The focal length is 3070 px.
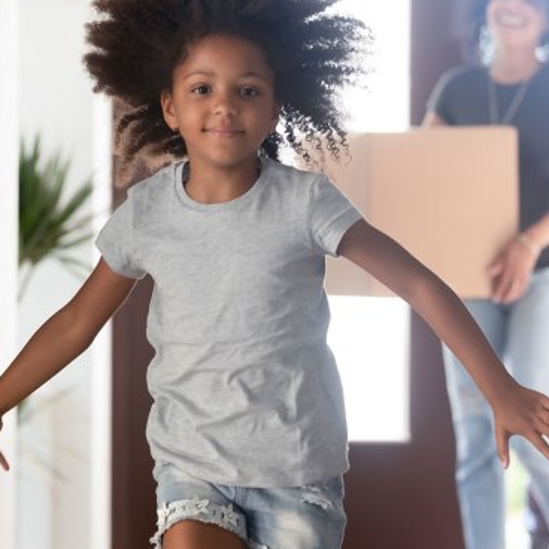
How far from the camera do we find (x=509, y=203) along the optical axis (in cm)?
658

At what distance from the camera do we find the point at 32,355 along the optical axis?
13.2ft

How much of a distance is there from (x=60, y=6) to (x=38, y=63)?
0.51ft

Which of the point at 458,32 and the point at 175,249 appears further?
the point at 458,32

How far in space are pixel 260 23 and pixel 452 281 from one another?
100 inches

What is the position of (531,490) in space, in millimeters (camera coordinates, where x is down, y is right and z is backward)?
(547, 652, -7768)

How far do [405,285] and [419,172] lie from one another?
9.17 ft

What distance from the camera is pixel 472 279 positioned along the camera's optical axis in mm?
6568

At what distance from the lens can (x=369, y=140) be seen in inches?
261

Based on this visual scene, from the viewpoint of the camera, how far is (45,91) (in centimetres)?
747

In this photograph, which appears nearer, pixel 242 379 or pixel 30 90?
pixel 242 379

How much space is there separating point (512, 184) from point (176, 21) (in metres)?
2.58

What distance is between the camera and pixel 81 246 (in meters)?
7.46

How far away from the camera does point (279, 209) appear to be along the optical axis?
3.90 metres

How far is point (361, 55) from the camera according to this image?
430cm

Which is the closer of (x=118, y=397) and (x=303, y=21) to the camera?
(x=303, y=21)

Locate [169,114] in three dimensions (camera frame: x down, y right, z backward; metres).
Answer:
(-0.21, -0.14, -4.10)

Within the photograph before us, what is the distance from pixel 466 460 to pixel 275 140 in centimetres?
258

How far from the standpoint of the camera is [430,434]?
793cm

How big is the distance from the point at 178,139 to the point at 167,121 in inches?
8.1

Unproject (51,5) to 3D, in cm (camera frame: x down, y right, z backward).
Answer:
(-66, -55, -753)
